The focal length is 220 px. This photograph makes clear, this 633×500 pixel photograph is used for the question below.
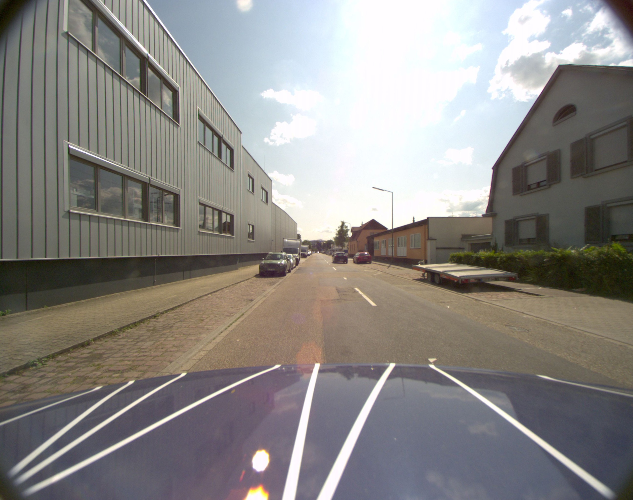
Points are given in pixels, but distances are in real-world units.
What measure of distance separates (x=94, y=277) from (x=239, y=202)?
1145 centimetres

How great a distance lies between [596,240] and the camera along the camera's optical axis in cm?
953

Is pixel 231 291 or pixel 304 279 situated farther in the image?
pixel 304 279

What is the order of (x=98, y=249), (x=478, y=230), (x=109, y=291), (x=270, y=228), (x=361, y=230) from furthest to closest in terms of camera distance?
(x=361, y=230) > (x=270, y=228) > (x=478, y=230) > (x=109, y=291) > (x=98, y=249)

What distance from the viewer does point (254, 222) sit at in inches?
903

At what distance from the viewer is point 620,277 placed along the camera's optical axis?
6.67 m

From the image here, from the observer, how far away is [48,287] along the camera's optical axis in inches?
227

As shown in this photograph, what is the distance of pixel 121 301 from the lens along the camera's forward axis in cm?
721

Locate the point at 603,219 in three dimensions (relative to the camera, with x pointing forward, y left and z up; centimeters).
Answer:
(932, -1198, 137)

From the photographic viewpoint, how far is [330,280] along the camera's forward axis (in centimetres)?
1496

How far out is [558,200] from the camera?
11.1 metres

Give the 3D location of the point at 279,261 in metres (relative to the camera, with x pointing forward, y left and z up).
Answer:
(15.21, 2.61, -0.60)

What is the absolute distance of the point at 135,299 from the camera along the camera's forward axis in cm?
744

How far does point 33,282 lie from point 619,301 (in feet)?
52.8

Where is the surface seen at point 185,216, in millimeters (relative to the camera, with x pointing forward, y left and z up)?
(10929, 6494, 1747)

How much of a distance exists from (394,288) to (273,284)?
6.62m

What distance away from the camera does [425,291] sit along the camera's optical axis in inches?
433

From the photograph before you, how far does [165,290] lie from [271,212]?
2153 centimetres

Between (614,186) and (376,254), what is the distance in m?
25.4

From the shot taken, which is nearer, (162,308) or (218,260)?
(162,308)

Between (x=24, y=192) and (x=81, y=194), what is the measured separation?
2.70 meters

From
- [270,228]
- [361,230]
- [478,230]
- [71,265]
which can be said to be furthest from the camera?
[361,230]

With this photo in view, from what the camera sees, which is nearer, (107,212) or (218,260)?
(107,212)
